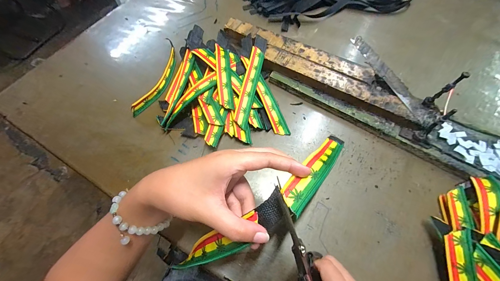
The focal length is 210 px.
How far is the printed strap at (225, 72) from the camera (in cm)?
39.3
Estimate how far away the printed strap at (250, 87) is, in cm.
38.8
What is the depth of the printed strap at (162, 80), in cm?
43.8
